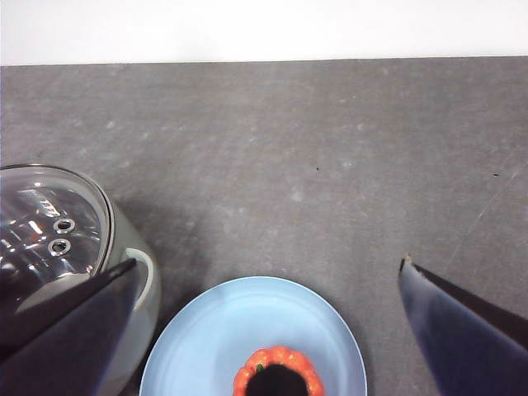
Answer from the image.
- Where does the blue plate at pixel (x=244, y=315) sit laterally compared with the fingertips?
1: left: 3 cm
2: right: 3 cm
- 1
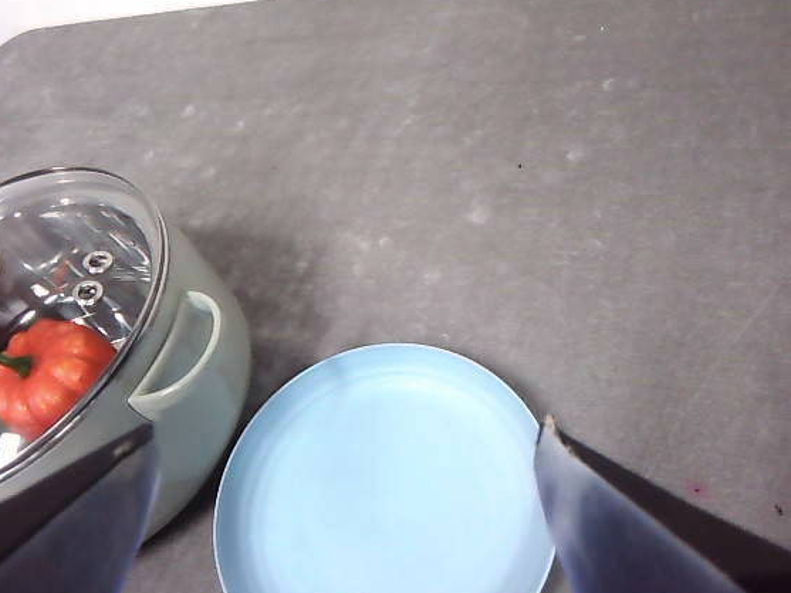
- Where does the blue plate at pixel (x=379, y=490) sit laterally compared with the fingertips? (Unit: cm)
- Right: 2 cm.
